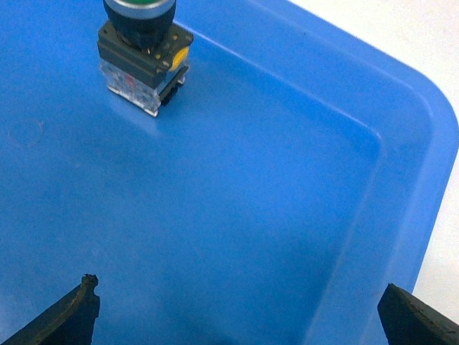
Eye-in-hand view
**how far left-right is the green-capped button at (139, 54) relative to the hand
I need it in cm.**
For the green-capped button at (139, 54): 4.1 cm left.

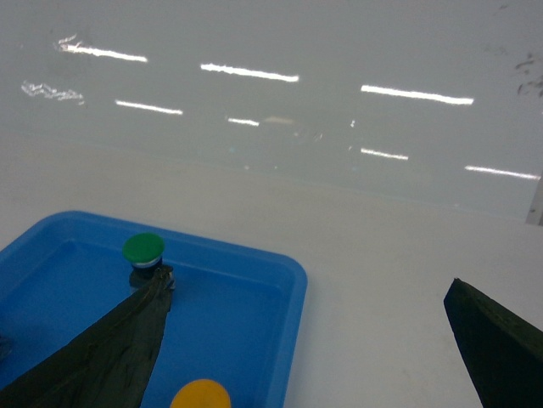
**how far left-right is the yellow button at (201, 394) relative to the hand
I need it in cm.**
For the yellow button at (201, 394): 6.1 cm left.

